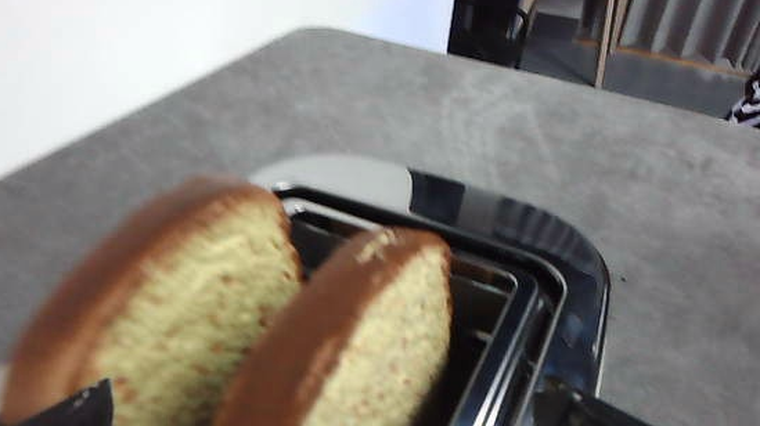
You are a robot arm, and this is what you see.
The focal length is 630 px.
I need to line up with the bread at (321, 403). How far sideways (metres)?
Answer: Probably 0.001 m left.
